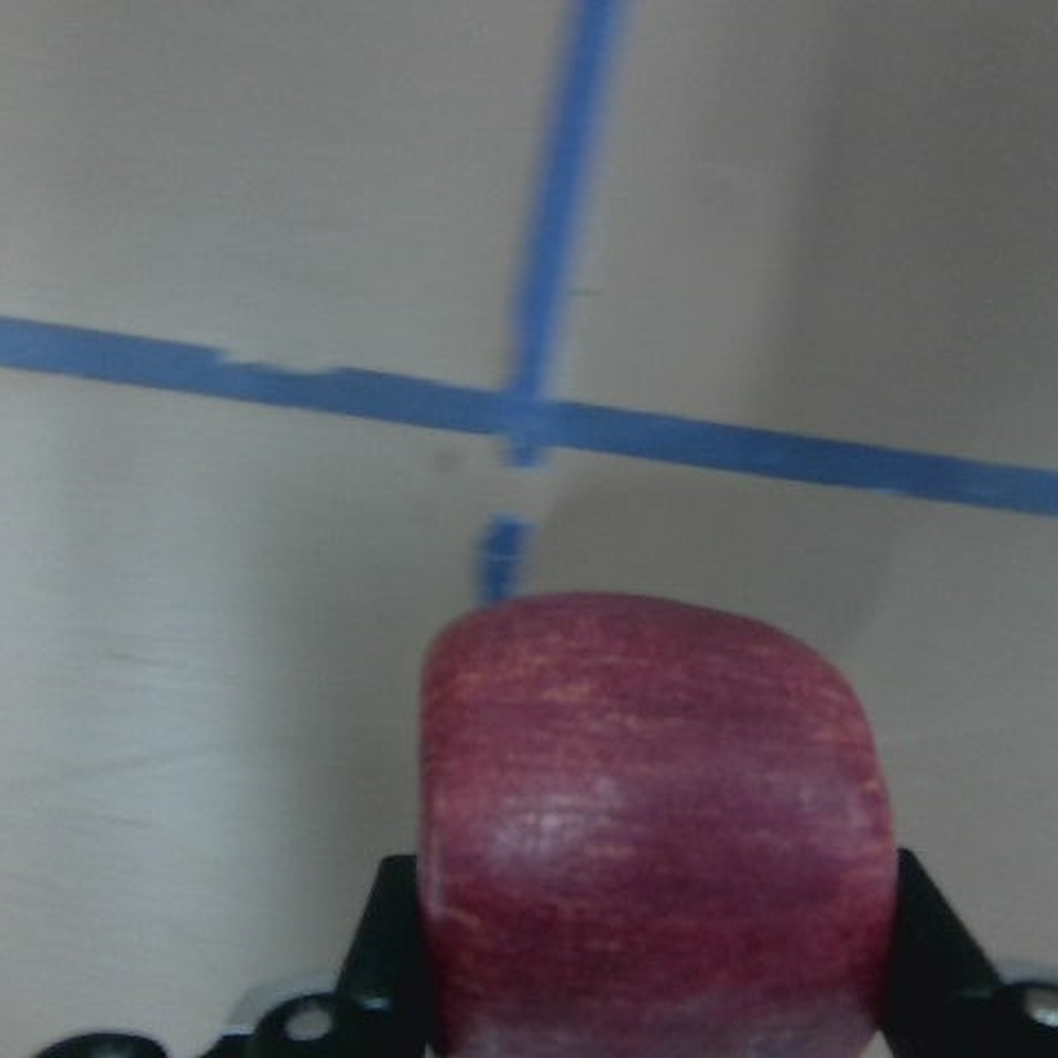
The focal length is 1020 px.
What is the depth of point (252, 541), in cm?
22.7
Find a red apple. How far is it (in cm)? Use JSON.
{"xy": [657, 847], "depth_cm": 13.0}
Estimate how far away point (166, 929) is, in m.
0.246
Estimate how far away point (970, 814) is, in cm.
25.8
